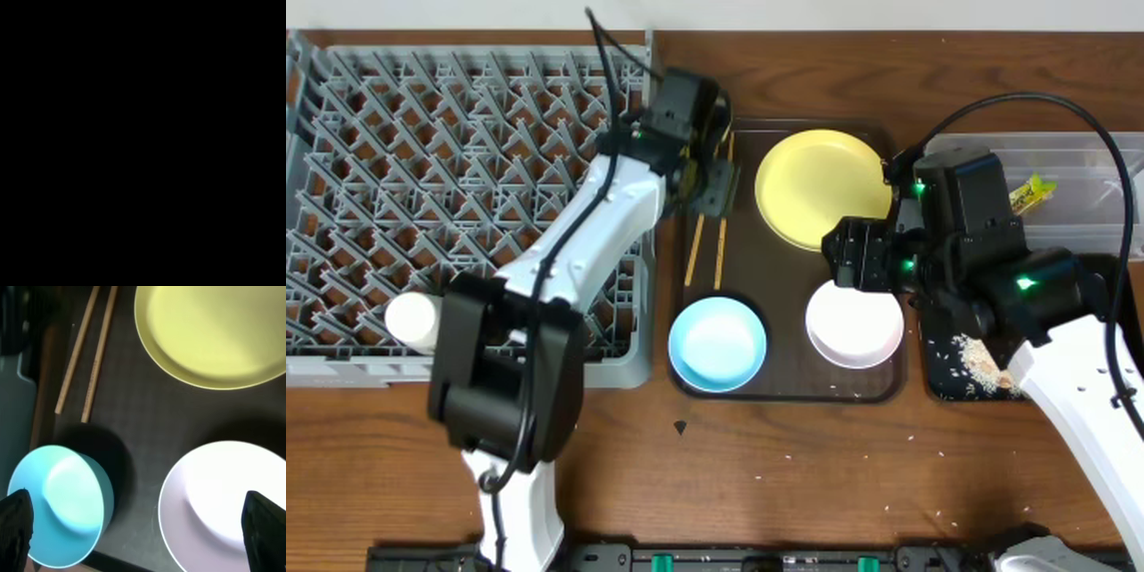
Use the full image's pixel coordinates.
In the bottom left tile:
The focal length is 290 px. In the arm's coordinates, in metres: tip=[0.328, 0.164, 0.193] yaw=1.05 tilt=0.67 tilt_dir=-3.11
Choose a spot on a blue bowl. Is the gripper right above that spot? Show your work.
Blue bowl: pixel (66, 505)
Going straight down, the gripper lands at: (214, 472)
Gap right in the image ≈ -0.168 m
Gap up in the image ≈ -0.043 m
Image right, in the arm's axes = (cos(yaw), sin(yaw)) = (cos(1.05), sin(1.05)) = (0.498, 0.867)
Image up, in the arm's axes = (-sin(yaw), cos(yaw)) = (-0.867, 0.498)
Move = gap right × image right + gap up × image up = -0.168 × (0.498, 0.867) + (-0.043) × (-0.867, 0.498) = (-0.046, -0.167) m
Target = tip + move = (0.328, 0.164) + (-0.046, -0.167) = (0.282, -0.003) m
Length of the move = √((-0.046)² + (-0.167)²) = 0.173 m
Lined up (within 0.02 m)? 0.173 ≥ 0.02, so no
